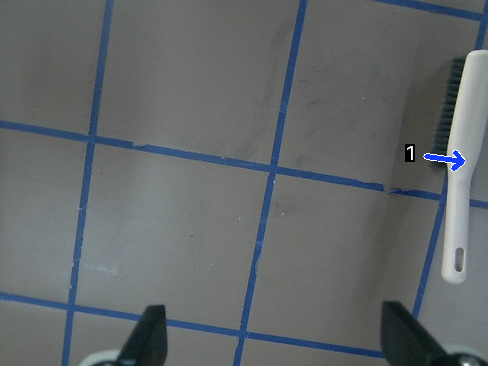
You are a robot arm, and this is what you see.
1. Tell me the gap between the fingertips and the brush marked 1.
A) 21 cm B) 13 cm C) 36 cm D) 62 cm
C
